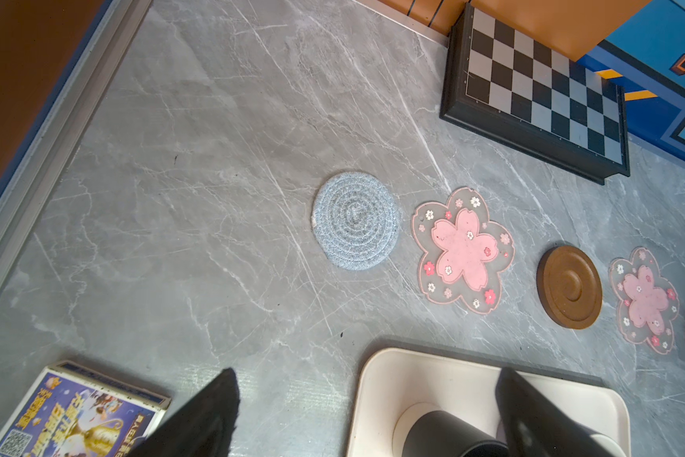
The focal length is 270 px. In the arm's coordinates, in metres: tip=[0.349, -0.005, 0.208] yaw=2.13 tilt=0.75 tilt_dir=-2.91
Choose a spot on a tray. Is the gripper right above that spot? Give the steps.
Tray: at (429, 381)
Spot straight below the gripper: (311, 330)
Error right in the picture: about 0.132 m
Error up in the picture: about -0.058 m
Picture right, in the arm's axes = (cos(yaw), sin(yaw)) = (cos(2.13), sin(2.13)) = (-0.531, 0.848)
Picture up, in the arm's axes = (-sin(yaw), cos(yaw)) = (-0.848, -0.531)
Move = error right * picture right + error up * picture up = 0.132 * (-0.531, 0.848) + (-0.058) * (-0.848, -0.531) = (-0.021, 0.143) m
New position = tip + move = (0.349, -0.005) + (-0.021, 0.143) = (0.328, 0.138) m
Distance to move = sqrt((-0.021)^2 + 0.143^2) = 0.145 m
Lined up (within 0.02 m)? 0.145 >= 0.02, so no
